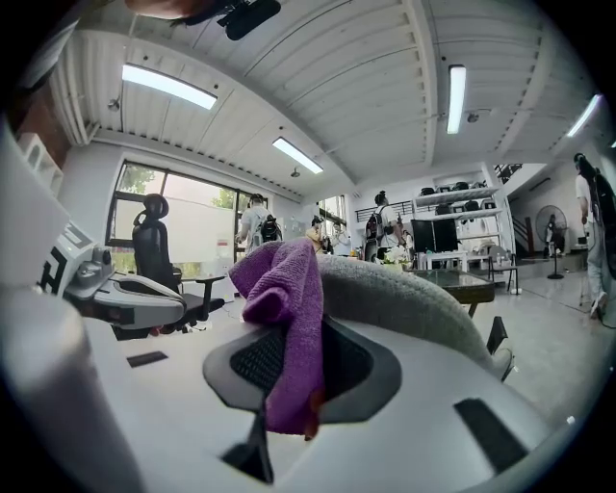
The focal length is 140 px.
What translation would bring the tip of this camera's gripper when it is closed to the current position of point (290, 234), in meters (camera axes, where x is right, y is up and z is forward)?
(-0.475, 0.311, 3.715)

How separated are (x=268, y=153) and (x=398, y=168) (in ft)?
10.47

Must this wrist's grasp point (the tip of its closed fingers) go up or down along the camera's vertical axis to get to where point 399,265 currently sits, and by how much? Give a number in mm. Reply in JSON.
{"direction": "down", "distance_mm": 77}

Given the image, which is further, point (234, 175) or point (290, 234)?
point (290, 234)

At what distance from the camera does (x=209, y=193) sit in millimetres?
2981

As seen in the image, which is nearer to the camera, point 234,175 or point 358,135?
point 358,135

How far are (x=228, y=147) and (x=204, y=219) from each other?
5.442 ft

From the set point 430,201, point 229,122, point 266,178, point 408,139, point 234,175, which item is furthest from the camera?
point 266,178

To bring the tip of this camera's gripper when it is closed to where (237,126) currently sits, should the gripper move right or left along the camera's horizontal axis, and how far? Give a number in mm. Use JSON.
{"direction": "left", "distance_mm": 1172}

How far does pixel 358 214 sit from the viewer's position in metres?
6.94

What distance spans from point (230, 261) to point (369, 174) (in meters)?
3.99

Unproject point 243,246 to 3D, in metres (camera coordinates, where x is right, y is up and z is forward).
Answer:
(-1.687, -0.047, 3.569)

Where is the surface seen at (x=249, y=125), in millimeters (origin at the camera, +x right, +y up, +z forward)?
(-965, 1954, 1908)

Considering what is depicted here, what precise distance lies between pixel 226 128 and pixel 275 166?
142.3cm

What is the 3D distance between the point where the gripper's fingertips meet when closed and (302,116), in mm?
2689

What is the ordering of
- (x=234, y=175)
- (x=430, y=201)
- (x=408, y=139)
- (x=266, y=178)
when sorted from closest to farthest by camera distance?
1. (x=408, y=139)
2. (x=430, y=201)
3. (x=234, y=175)
4. (x=266, y=178)

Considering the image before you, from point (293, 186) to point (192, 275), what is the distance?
3.54 meters

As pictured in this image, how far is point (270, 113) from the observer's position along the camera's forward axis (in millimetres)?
1723

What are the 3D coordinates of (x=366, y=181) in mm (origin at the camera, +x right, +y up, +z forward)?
(1592, 1727, 3670)

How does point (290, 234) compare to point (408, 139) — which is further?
point (290, 234)

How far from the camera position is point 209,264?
294.3 centimetres

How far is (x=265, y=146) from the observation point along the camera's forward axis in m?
2.48

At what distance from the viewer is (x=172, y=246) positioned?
236.6cm

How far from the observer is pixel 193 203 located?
2.71 m

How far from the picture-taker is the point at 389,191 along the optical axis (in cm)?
604.1

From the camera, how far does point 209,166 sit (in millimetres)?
2508

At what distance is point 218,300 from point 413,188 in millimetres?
7656
